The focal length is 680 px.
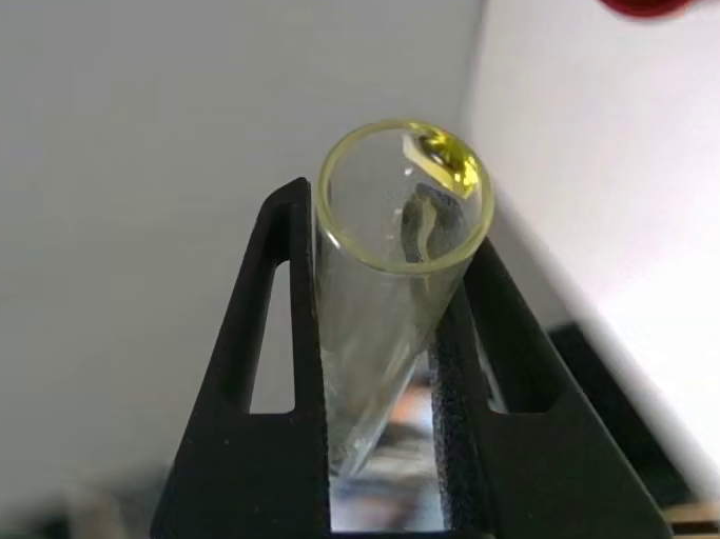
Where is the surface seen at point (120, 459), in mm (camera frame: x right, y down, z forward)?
(-308, 243, 864)

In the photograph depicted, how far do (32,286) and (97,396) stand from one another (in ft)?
0.69

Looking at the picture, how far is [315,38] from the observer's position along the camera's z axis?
47.1 centimetres

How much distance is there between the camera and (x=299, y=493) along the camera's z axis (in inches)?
2.89

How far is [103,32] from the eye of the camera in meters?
0.41

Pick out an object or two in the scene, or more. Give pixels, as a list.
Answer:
- clear test tube [378, 318]

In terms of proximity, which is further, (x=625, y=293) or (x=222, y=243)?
(x=222, y=243)

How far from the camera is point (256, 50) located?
1.511ft

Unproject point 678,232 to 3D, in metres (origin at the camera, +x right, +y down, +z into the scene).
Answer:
(0.173, -0.021, 0.384)

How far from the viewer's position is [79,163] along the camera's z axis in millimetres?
477

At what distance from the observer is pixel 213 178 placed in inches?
21.27

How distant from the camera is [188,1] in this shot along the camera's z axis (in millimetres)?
412

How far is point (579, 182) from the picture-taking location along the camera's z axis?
453mm

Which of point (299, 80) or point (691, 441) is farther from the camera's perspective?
point (299, 80)

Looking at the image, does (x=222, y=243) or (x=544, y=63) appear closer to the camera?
(x=544, y=63)

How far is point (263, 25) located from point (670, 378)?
1.122ft

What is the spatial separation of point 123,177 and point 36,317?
0.18 m

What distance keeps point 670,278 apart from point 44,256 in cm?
45.3
